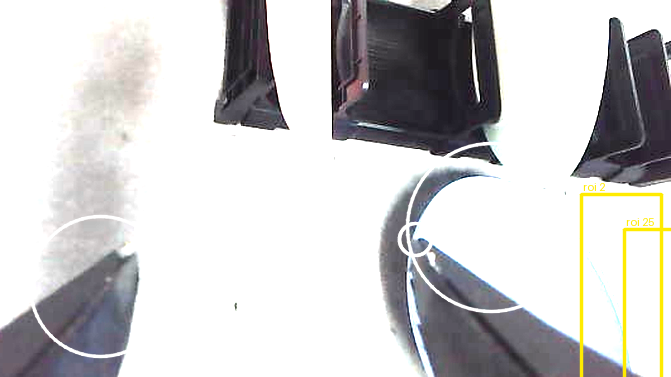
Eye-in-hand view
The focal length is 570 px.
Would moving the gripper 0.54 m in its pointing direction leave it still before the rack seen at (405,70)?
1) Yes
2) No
2
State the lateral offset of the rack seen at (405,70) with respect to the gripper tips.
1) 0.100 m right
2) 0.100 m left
1
